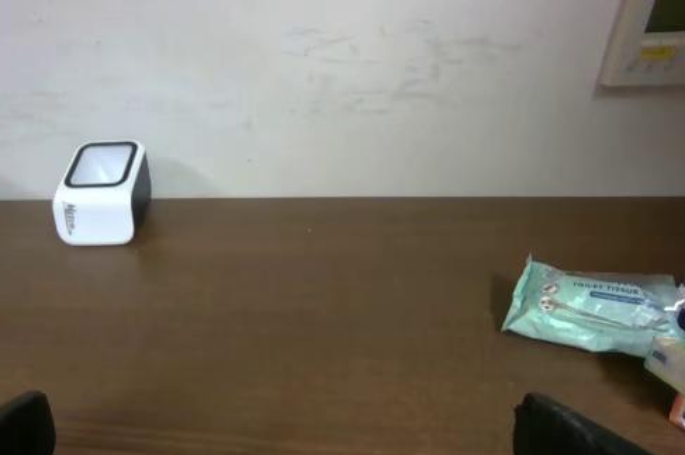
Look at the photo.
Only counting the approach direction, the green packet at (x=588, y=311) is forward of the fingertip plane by 21.9 cm.
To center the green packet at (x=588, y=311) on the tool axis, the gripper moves 23.1 cm to the right and 11.0 cm down.
